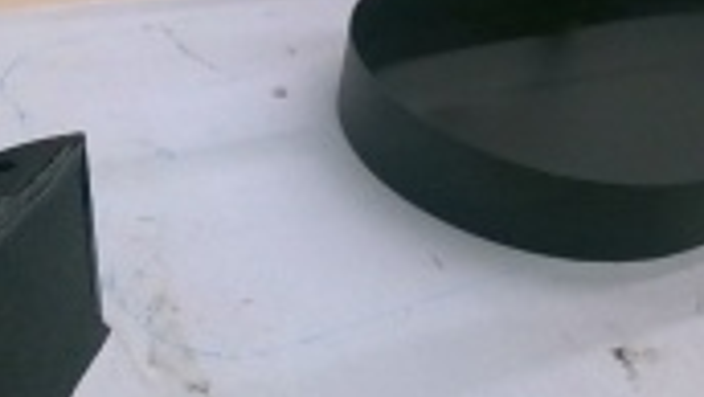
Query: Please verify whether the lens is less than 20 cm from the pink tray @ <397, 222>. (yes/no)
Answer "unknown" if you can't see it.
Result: unknown
Query: Give a pixel on the tray, and its distance along the optical axis in centimeters. Answer "unknown" if you can't see it.
Result: <677, 79>, 39 cm
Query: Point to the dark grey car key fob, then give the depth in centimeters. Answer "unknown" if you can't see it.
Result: unknown
